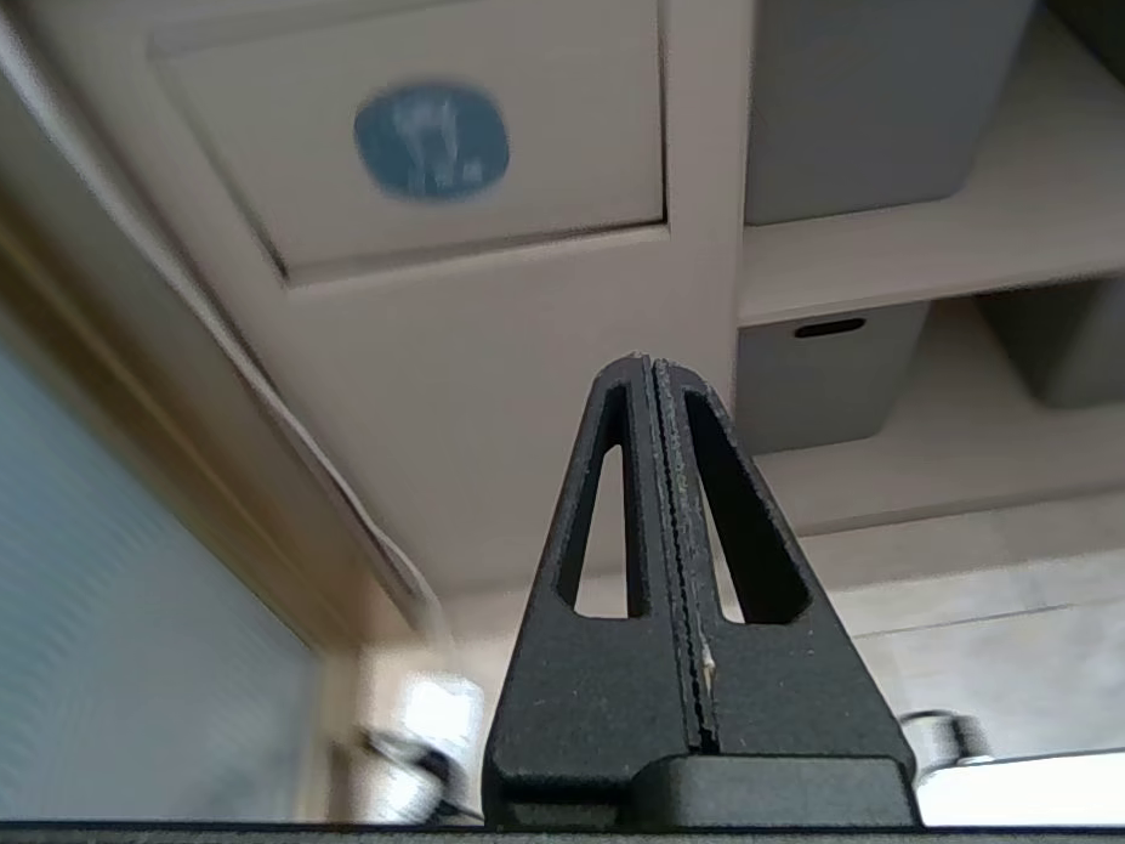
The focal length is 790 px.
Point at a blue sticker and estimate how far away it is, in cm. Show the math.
Position in the image: (432, 147)
Edges: (359, 153), (504, 132)
Apparent size = √((504 - 359)² + (153 - 132)²) = 147 px
Physical size ≈ 9.7 cm
Depth = focal length × physical size / apparent size = 790 × 9.7 / 147 = 52.1 cm
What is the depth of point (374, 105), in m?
0.49
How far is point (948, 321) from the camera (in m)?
1.17
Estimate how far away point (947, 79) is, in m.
0.64
